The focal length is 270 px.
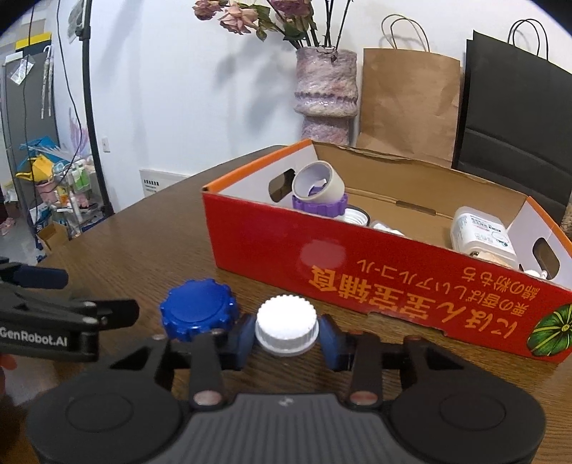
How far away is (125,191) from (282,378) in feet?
4.94

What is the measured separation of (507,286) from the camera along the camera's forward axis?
120 millimetres

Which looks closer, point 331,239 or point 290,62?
point 331,239

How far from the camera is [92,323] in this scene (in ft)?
0.29

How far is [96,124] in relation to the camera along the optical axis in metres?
1.12

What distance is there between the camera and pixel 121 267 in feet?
0.75

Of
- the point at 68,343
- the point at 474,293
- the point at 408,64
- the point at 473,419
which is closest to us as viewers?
the point at 473,419

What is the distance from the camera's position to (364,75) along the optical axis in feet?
1.50

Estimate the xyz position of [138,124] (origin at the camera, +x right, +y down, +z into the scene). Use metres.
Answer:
(-0.667, -0.599, 0.941)

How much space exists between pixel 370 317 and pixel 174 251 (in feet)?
0.63

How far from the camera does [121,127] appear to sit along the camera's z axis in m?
1.02

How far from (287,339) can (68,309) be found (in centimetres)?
11.7

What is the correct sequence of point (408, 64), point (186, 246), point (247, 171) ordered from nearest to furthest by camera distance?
point (247, 171) → point (186, 246) → point (408, 64)

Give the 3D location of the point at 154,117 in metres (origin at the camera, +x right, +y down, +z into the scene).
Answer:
(-0.540, -0.572, 0.872)

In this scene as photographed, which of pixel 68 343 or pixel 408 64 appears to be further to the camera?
pixel 408 64

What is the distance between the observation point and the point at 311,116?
497 mm

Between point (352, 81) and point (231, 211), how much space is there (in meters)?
0.45

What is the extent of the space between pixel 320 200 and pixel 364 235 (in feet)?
0.33

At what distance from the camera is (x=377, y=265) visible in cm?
15.5

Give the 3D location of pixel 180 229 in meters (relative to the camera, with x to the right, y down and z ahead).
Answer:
(-0.123, -0.033, 0.288)

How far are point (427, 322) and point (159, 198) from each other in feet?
1.26

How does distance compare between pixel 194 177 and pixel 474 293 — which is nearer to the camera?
pixel 474 293

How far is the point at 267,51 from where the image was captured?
1.819 ft
